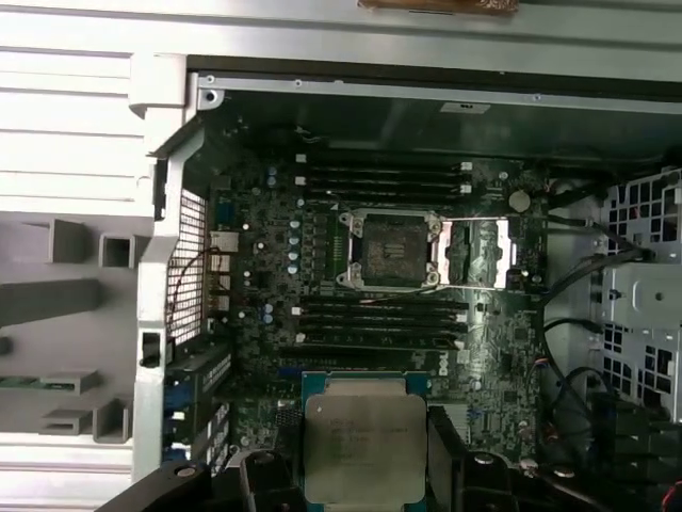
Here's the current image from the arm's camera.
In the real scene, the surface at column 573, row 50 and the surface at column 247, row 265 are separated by 38.5 centimeters, point to point.
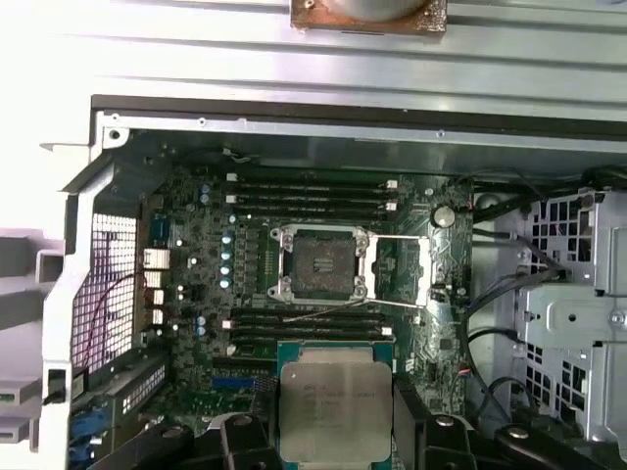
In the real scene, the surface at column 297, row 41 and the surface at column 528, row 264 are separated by 32.4 centimeters, point to point.
